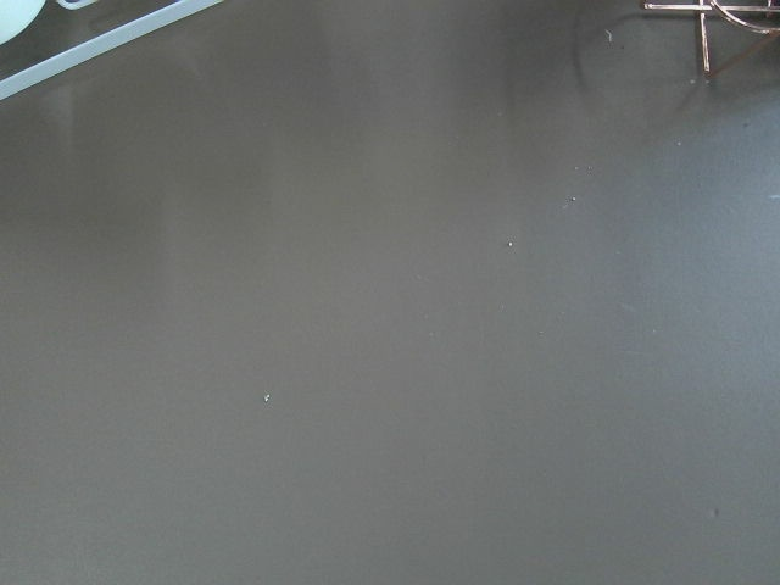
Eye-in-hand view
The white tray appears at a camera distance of 329 millimetres.
